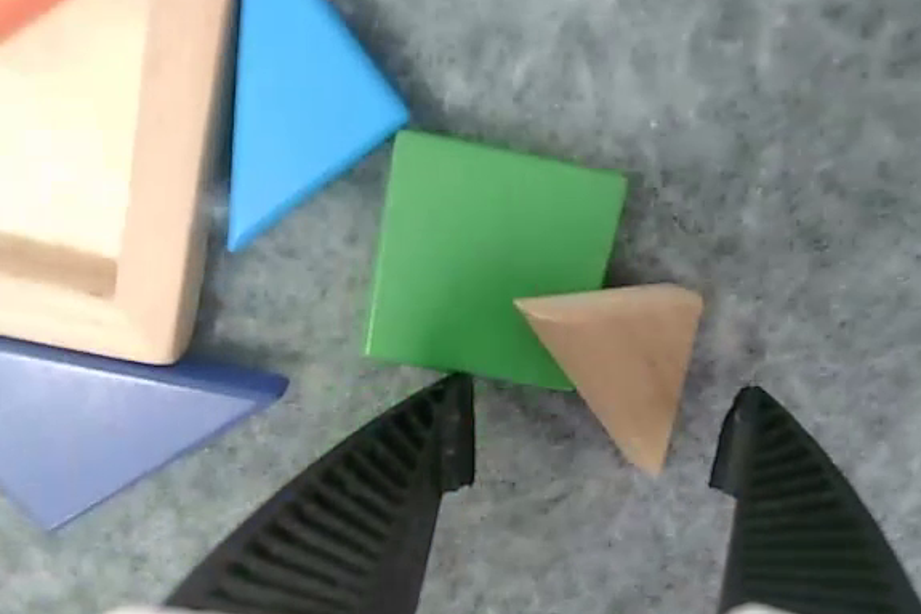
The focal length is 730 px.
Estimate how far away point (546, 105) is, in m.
0.12
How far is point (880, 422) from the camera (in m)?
0.14
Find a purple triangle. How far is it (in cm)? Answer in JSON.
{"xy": [96, 412], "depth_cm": 11.9}
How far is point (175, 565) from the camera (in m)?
0.14
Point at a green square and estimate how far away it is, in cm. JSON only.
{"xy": [494, 257], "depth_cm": 11.6}
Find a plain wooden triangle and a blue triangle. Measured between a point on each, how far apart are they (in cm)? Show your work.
Plain wooden triangle: pixel (623, 356), depth ~ 11.6 cm
Blue triangle: pixel (297, 92), depth ~ 10.8 cm
Gap across the image ~ 6.4 cm
Depth gap = 11.6 - 10.8 = 0.8 cm
Total distance = sqrt(gap across the image**2 + depth gap**2) = sqrt(6.4**2 + 0.8**2) = 6.4 cm
